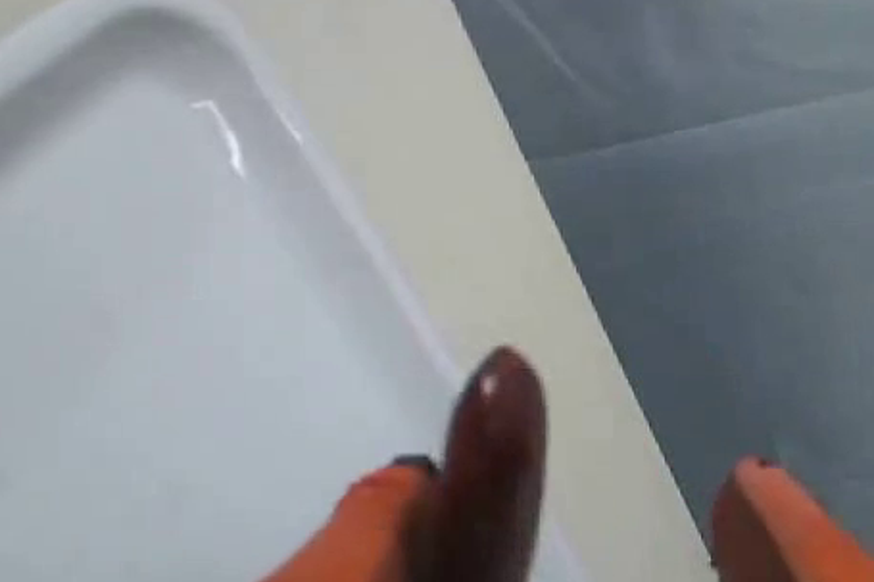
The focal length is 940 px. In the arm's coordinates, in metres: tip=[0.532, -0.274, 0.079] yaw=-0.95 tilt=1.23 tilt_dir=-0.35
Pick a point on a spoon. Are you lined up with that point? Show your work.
Spoon: at (481, 517)
Spot straight below the gripper: (81, 513)
Offset right in the image ≈ -0.019 m, after correcting for the viewing angle (in raw pixels, the point is right of the landing spot)
Offset up in the image ≈ 0.001 m
Image right, in the arm's axes = (cos(yaw), sin(yaw)) = (cos(-0.95), sin(-0.95)) = (0.582, -0.813)
Image up, in the arm's axes = (-sin(yaw), cos(yaw)) = (0.813, 0.582)
Move = offset right × image right + offset up × image up = -0.019 × (0.582, -0.813) + 0.001 × (0.813, 0.582) = (-0.010, 0.016) m
New position = tip + move = (0.532, -0.274) + (-0.010, 0.016) = (0.522, -0.258) m
Length of the move = √((-0.010)² + 0.016²) = 0.019 m
Lined up (within 0.02 m)? 0.019 < 0.02, so yes
